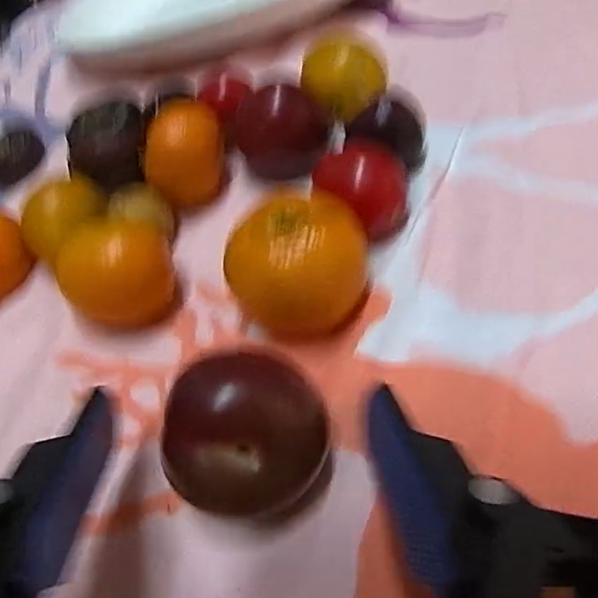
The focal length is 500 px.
From this photo, how wide is the dark red plum? Roughly is fine. Answer in a sentence.
=> The real-world width of the dark red plum is close to 38 millimeters.
